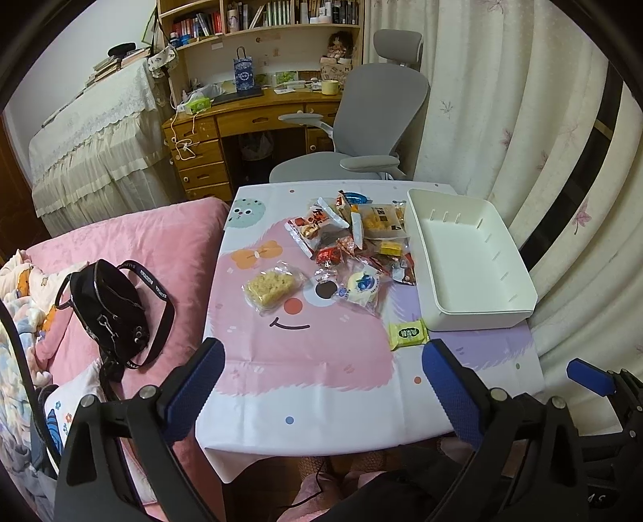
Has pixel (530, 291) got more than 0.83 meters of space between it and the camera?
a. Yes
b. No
b

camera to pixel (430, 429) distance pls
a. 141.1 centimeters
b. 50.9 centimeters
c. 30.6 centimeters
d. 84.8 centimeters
c

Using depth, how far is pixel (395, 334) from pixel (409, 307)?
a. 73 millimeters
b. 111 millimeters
a

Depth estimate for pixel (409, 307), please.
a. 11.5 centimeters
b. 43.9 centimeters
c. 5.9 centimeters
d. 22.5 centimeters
b

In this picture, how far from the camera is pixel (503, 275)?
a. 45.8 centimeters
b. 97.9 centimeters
a

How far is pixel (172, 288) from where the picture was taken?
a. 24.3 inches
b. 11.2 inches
a

